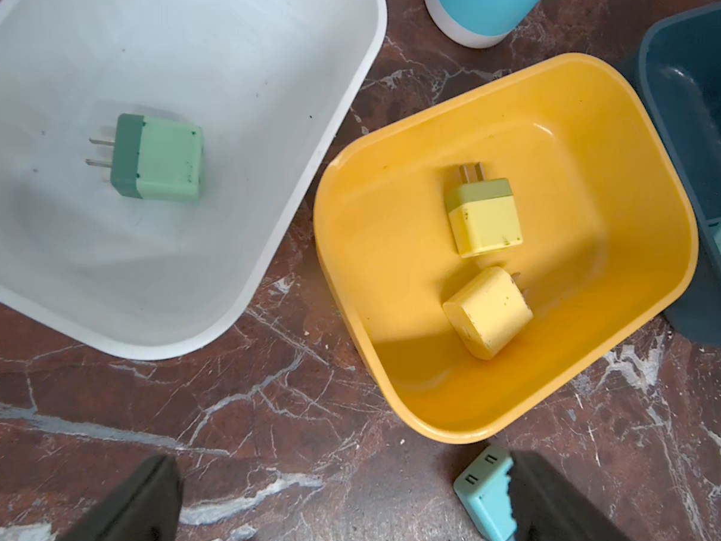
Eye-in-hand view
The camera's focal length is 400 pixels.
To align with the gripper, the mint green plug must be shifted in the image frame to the right.
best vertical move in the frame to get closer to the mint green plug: up
